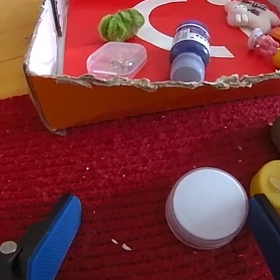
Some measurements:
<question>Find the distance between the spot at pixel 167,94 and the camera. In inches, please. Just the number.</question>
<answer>4.9</answer>
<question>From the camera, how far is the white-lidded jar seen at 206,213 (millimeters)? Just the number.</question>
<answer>106</answer>
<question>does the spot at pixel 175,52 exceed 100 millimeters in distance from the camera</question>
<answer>yep</answer>
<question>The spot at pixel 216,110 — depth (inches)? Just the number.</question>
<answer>6.1</answer>
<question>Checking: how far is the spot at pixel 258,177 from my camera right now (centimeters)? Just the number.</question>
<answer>11.5</answer>
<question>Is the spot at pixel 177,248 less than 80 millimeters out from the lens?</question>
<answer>nope</answer>
